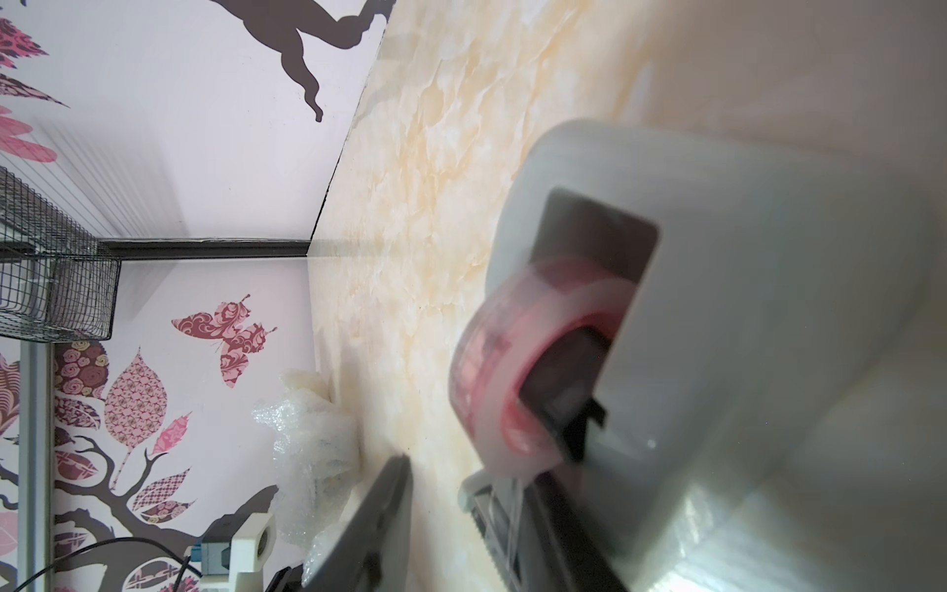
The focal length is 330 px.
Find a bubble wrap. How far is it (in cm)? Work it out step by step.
Position in the image: (317, 445)
Edge pixels: (276, 471), (358, 457)
Size in pixels = sqrt((358 - 276)^2 + (471 - 457)^2) = 83 px
True size: about 9.3 cm
Depth = focal length * true size / size in pixels = 330 * 9.3 / 83 = 37.0 cm
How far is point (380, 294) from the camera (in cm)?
32.7
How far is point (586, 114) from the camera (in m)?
0.113
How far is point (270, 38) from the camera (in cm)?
32.5
